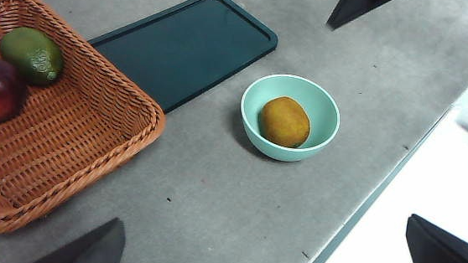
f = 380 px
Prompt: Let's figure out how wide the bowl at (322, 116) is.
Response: 11.8 centimetres

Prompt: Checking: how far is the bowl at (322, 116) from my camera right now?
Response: 48.8 centimetres

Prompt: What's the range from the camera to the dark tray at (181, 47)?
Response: 56.1 centimetres

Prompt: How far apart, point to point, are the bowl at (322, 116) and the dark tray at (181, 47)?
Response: 23.5 centimetres

